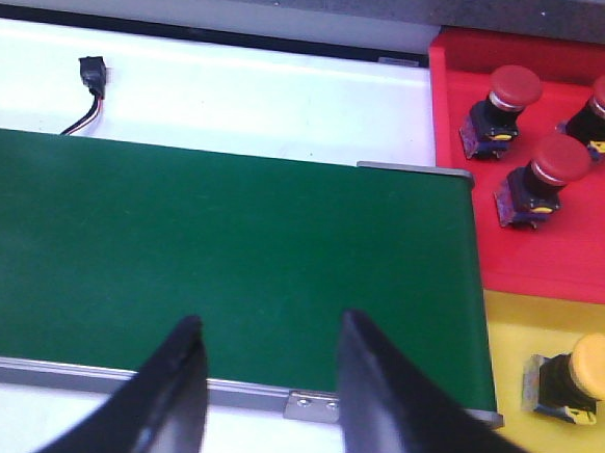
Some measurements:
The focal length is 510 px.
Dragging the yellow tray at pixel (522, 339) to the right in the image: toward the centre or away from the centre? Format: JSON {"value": "away from the centre"}
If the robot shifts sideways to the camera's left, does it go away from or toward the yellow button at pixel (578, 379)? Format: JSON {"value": "away from"}
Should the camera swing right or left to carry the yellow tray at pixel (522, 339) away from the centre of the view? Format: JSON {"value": "left"}
